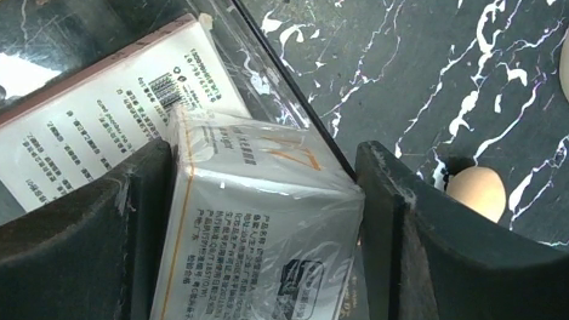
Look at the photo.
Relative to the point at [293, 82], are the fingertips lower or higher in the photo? lower
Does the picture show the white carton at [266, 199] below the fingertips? yes
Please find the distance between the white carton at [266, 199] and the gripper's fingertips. approximately 3.2 cm
